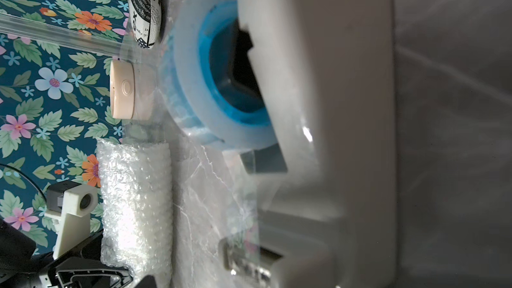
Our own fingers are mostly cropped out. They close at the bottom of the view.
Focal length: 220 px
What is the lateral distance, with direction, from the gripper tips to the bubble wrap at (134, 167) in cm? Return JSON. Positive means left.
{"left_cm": 9.7}
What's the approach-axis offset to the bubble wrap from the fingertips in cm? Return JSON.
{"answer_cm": 13.1}
